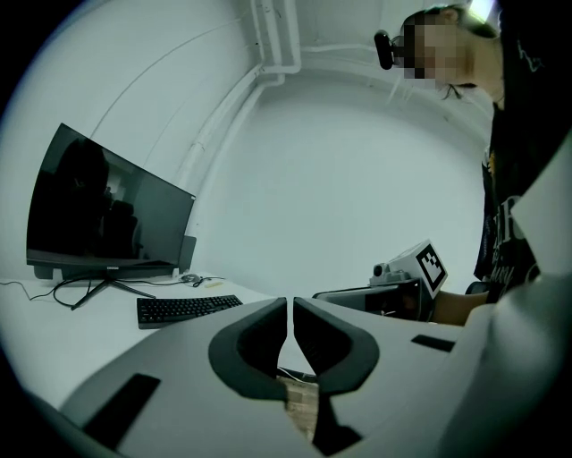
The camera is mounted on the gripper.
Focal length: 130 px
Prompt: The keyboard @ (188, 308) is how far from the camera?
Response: about 39.4 centimeters

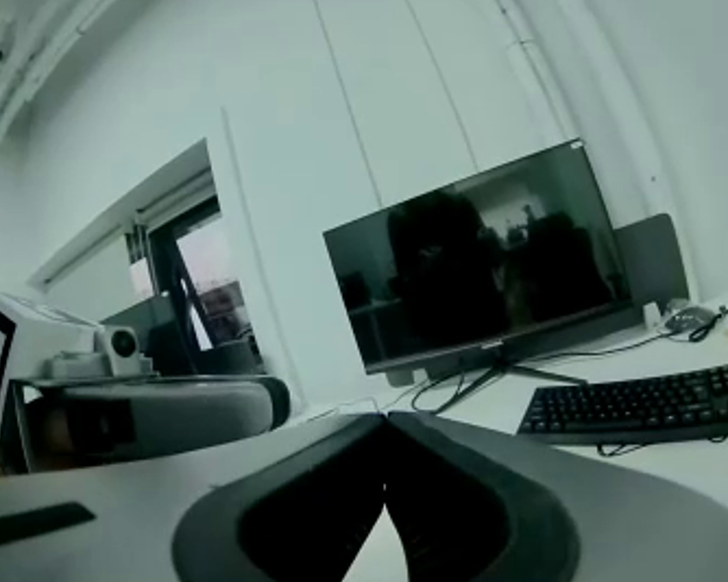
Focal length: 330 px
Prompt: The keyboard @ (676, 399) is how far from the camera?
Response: about 35.4 centimeters

